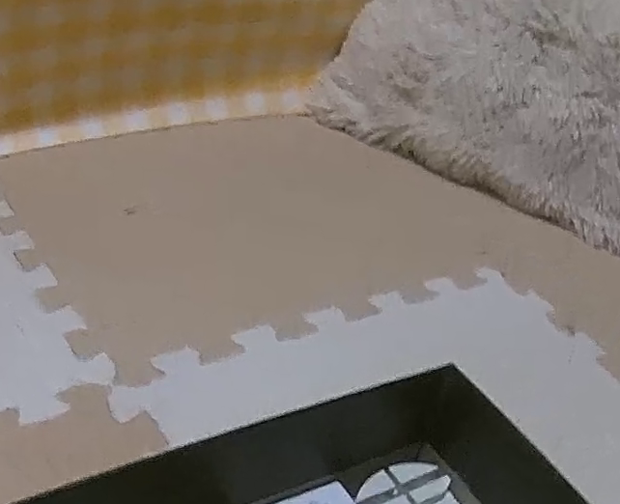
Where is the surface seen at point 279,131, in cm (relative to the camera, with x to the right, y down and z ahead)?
(-2.6, -10.9, 64.0)

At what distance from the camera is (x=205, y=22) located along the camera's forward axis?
1.901 ft

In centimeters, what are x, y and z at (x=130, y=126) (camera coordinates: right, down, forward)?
(-14.8, -11.3, 60.1)

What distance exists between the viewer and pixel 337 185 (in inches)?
22.29

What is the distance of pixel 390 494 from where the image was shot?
0.909 feet

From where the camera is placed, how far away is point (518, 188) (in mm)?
579

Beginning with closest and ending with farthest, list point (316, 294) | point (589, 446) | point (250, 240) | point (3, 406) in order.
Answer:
1. point (3, 406)
2. point (589, 446)
3. point (316, 294)
4. point (250, 240)

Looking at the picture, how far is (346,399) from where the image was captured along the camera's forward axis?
26.3cm

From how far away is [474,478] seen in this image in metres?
0.278

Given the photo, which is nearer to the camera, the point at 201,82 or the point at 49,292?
the point at 49,292

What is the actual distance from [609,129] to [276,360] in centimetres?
34.2

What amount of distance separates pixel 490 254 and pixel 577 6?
0.725ft

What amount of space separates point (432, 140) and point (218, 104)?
190 millimetres

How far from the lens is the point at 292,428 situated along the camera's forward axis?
0.253 meters

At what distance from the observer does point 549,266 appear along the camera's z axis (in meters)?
0.520

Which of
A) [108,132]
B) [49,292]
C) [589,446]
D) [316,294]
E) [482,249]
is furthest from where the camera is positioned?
[108,132]

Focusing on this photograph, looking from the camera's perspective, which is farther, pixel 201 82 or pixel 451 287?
pixel 201 82

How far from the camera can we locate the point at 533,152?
1.845 feet

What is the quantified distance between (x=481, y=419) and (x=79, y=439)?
17.6 cm

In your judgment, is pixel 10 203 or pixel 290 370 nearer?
pixel 290 370

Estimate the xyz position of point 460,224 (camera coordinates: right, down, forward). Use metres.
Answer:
(0.114, -0.024, 0.546)

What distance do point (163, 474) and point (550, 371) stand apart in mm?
266

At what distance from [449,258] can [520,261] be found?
2.30 inches
